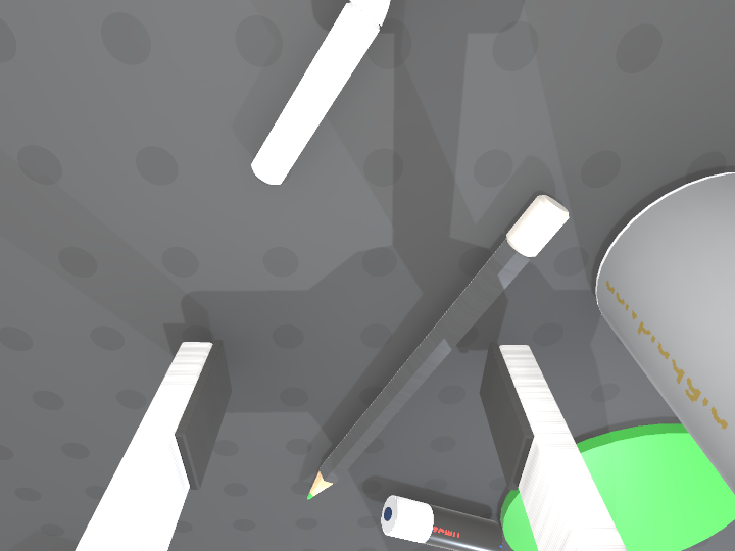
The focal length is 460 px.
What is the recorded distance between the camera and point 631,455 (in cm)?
17.0

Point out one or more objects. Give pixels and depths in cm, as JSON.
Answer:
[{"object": "battery", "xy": [439, 526], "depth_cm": 17.9}, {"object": "coaster", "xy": [645, 490], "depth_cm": 18.3}, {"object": "pencil", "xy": [447, 333], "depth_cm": 12.7}]

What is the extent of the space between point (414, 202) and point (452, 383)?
6.7cm

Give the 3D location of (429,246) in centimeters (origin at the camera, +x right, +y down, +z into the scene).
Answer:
(1.6, -0.8, 12.1)

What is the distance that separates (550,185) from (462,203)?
2.2 centimetres

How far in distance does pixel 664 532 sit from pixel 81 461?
0.243 metres

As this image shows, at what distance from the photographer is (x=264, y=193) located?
4.36 inches

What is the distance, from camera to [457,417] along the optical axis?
0.160 m

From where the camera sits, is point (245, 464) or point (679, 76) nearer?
point (679, 76)

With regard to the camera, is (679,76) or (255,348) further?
(255,348)

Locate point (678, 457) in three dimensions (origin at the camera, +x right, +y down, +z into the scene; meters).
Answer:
(0.117, 0.068, 0.171)

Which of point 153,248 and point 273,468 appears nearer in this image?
point 153,248

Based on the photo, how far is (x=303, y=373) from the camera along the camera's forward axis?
0.477 feet

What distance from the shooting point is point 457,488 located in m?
0.184

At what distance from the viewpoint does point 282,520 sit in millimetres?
193

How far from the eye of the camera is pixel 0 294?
4.89 inches

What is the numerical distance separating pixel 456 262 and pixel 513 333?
0.108 feet

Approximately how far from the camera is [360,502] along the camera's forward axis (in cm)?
18.8
